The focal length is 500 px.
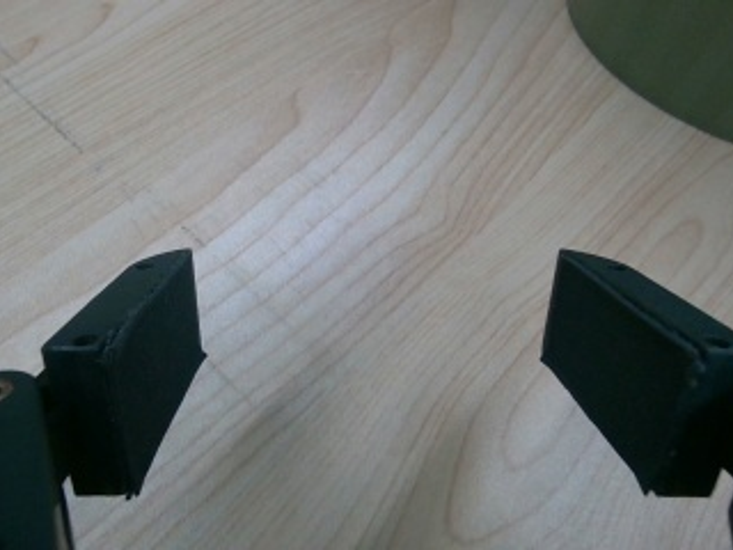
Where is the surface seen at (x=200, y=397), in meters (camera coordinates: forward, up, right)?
(0.123, -0.031, -0.042)

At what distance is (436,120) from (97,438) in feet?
0.490

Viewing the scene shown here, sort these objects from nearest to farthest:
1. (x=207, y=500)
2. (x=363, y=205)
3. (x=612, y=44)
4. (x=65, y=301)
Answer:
(x=207, y=500), (x=65, y=301), (x=363, y=205), (x=612, y=44)

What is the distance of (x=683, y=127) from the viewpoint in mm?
185

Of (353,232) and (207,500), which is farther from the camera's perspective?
(353,232)

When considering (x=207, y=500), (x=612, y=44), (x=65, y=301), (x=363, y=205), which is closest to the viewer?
(x=207, y=500)

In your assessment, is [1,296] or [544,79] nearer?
[1,296]

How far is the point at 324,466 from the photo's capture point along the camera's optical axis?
4.63 inches

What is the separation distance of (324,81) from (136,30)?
0.081 metres

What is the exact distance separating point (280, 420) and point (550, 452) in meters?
0.066

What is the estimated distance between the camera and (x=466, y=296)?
14.3cm

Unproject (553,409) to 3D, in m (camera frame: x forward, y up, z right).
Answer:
(0.129, -0.034, 0.047)

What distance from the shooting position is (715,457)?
0.237 feet

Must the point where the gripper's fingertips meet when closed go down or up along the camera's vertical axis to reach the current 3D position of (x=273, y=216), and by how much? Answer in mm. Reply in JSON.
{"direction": "up", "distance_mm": 20}

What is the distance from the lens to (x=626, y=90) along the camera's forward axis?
0.194 meters

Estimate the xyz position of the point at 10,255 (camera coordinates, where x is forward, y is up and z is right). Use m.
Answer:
(0.138, 0.006, -0.104)

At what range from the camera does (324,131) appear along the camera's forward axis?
0.561 feet

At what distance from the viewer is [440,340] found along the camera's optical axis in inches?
5.34

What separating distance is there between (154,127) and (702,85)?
188 millimetres

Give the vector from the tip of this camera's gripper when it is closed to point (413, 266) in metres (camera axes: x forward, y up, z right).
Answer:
(0.034, 0.004, 0.011)

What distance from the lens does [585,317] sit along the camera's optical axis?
0.090m

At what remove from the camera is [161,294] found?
0.264 feet

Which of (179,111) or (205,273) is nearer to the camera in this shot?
(205,273)

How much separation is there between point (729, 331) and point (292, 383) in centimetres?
9.1

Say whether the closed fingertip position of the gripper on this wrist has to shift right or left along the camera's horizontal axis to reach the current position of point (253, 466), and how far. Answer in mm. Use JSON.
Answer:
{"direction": "left", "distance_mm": 30}

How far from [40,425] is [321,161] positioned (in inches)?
4.85

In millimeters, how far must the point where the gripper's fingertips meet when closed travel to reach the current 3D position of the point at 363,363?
28
